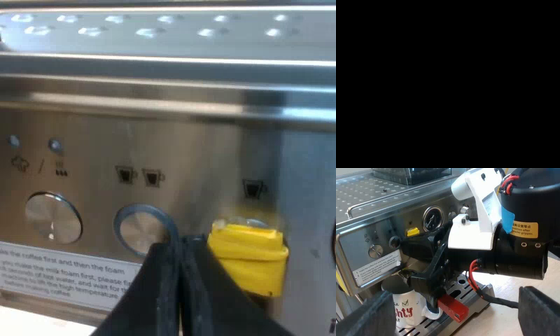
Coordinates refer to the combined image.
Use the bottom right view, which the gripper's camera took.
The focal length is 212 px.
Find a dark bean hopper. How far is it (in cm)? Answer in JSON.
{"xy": [411, 175], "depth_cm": 35.4}
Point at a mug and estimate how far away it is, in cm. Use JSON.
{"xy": [407, 309], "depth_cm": 41.3}
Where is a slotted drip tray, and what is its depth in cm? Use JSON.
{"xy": [467, 288], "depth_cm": 53.2}
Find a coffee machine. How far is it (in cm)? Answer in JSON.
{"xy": [367, 213], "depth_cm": 26.3}
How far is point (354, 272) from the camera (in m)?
0.272
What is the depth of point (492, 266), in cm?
24.2
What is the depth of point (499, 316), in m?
0.525
